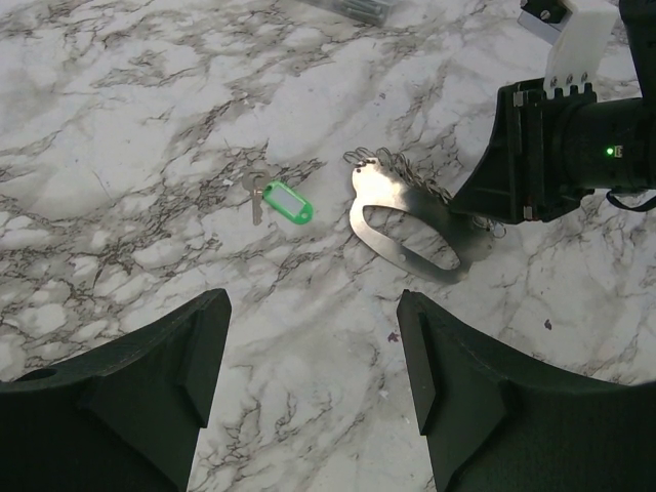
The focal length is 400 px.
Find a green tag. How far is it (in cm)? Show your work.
Position in the image: (279, 195)
Edges: (266, 186), (309, 219)
Size in the image = sqrt((309 - 266)**2 + (219 - 186)**2) = 54 px
Actual size ~ 4.8 cm
Depth = focal length * actual size / size in the image = 400 * 4.8 / 54 = 35.6 cm
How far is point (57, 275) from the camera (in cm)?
30.5
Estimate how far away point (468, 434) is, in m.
0.08
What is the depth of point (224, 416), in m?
0.30
